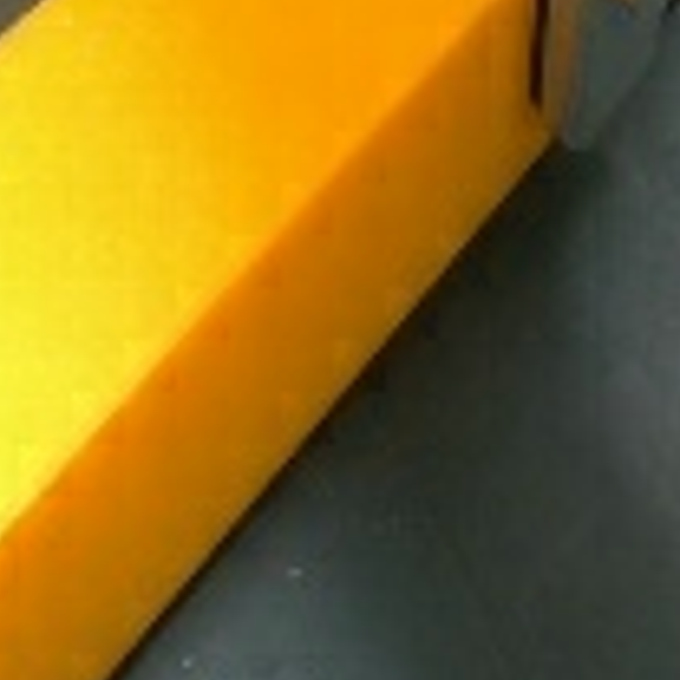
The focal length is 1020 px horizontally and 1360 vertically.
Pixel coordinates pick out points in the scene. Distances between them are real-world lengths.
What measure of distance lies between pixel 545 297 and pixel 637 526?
28mm

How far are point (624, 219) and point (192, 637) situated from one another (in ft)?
0.248

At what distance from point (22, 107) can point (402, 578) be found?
6.3 centimetres

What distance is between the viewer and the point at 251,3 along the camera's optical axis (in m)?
0.114

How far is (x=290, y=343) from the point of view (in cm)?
11.5

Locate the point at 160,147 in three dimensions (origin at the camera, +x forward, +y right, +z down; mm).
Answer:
(107, -19, -15)

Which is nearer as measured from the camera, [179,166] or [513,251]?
[179,166]

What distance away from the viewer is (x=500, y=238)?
15.0cm

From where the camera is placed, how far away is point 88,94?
0.110m

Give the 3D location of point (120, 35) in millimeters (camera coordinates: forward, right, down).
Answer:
(113, -24, -25)

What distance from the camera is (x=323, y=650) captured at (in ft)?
0.430

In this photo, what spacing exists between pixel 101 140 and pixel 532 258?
0.222ft

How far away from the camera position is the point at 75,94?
0.110 meters

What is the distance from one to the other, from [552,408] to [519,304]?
0.013 metres

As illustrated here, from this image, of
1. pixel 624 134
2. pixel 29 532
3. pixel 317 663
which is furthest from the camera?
pixel 624 134

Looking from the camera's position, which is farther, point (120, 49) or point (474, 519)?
point (474, 519)

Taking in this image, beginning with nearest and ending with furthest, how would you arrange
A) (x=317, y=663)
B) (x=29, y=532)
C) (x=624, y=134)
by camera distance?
(x=29, y=532) < (x=317, y=663) < (x=624, y=134)

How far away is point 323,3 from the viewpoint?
0.113 meters

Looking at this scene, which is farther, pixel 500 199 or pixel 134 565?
pixel 500 199

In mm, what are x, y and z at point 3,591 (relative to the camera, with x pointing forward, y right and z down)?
(97, -30, 17)

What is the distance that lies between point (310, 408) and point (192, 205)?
32 mm

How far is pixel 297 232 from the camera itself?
4.12 inches

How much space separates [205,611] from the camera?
0.133 meters
